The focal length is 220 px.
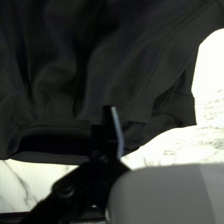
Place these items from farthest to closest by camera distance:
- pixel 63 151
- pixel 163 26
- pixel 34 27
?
pixel 63 151 → pixel 163 26 → pixel 34 27

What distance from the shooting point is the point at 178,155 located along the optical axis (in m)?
0.345

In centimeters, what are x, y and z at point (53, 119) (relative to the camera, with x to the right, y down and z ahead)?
(-7.2, 0.9, 26.8)

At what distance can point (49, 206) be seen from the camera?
0.085 metres

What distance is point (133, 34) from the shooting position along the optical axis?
216 mm

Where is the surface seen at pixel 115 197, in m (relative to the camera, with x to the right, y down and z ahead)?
(0.001, 0.027, 0.071)

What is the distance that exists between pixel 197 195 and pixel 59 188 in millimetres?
51

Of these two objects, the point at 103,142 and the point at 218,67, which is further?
the point at 218,67

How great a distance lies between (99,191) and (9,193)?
287mm

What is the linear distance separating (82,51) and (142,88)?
72mm

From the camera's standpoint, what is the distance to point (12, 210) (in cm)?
34.8

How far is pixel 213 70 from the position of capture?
0.279m

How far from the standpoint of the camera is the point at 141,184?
2.85 inches

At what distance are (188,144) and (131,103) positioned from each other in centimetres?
13.7

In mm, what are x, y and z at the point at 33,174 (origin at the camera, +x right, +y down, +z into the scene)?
(-116, 92, 315)

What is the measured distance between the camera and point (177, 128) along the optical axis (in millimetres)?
316

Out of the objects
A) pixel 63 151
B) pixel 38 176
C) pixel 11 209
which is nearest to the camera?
pixel 63 151

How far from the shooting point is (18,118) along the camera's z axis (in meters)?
0.225

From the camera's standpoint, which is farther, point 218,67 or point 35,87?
point 218,67

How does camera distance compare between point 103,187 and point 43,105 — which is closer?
point 103,187

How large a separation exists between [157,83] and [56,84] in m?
0.105

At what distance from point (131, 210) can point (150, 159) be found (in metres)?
0.281

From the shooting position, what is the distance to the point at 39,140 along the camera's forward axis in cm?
27.3
